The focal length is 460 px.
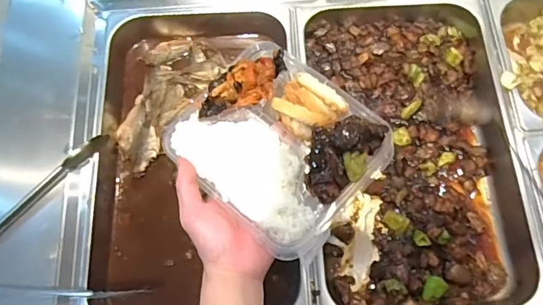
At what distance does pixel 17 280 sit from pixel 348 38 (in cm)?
61.6

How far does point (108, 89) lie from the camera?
0.75 metres

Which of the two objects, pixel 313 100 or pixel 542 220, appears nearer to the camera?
pixel 313 100

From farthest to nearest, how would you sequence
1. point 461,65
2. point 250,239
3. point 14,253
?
point 461,65
point 14,253
point 250,239

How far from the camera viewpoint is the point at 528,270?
636mm

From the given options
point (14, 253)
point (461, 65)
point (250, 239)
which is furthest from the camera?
point (461, 65)

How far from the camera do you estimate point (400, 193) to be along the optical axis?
0.71 meters

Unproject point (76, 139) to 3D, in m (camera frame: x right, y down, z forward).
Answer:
(-0.298, -0.020, 0.713)

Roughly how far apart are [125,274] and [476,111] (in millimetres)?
529

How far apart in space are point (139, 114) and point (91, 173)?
0.13 metres

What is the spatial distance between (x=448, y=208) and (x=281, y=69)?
14.19 inches

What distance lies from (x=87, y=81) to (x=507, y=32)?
707mm

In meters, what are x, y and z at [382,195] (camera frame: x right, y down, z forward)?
(0.173, 0.067, 0.721)

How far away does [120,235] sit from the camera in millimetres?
710

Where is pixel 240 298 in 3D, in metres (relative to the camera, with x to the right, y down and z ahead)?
(-0.029, 0.137, 0.434)

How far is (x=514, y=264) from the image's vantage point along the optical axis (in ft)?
2.16

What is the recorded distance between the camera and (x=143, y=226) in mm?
711

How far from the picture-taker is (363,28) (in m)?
0.79

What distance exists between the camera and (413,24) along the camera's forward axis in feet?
2.57

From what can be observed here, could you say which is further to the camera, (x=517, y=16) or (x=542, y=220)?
(x=517, y=16)

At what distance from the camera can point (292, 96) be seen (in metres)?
0.51

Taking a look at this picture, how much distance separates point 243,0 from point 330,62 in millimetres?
179

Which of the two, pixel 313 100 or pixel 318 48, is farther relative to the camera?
pixel 318 48
